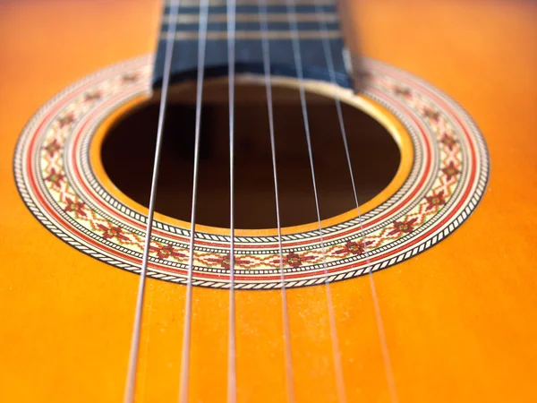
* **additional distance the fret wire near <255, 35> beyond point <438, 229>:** 62mm
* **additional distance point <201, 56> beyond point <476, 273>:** 61mm
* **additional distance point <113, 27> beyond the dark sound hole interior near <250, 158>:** 48mm
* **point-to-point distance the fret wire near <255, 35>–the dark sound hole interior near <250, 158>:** 55mm
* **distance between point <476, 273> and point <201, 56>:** 116mm
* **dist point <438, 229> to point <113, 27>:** 139mm
